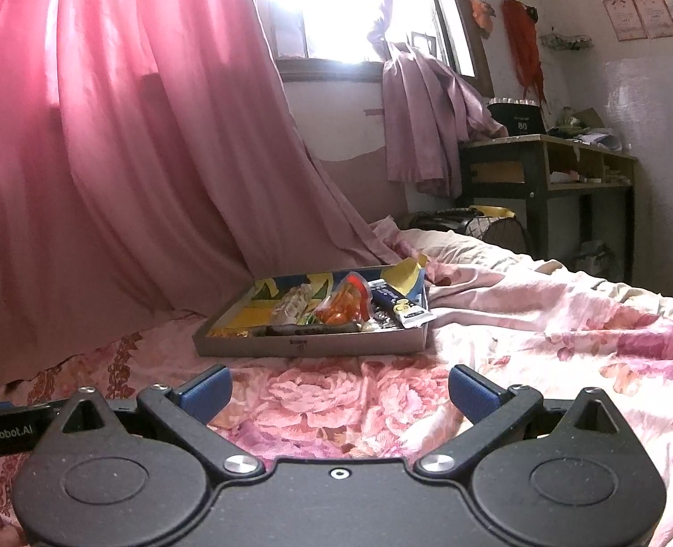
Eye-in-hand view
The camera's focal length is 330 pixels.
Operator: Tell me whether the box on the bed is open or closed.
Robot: The box is open, with its contents visible from above the rim.
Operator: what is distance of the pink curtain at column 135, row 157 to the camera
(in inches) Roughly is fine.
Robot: 24
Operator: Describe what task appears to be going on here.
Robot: A two-jawed gripper seems to be facing a shallow box of small items, perhaps to pick something out or put something in.
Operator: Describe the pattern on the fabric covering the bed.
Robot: It has a floral pattern with large pink blossoms.
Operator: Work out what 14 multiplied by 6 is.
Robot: 14 multiplied by 6 is 84.
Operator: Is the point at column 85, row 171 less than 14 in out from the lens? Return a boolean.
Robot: False
